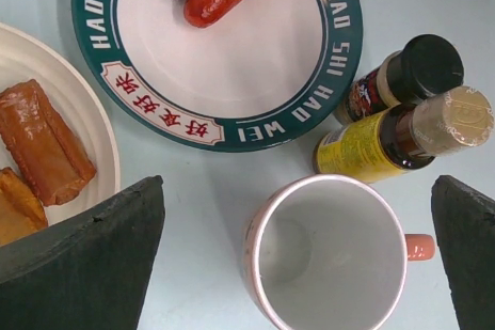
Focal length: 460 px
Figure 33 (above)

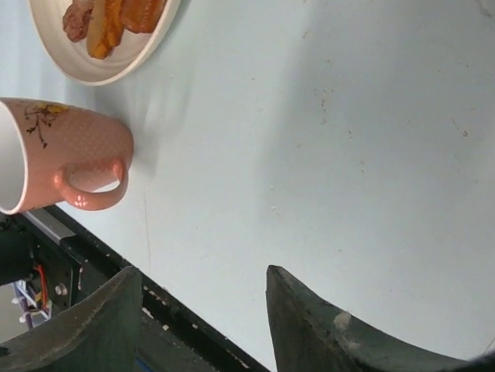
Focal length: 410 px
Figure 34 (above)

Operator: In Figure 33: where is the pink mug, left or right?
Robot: Right
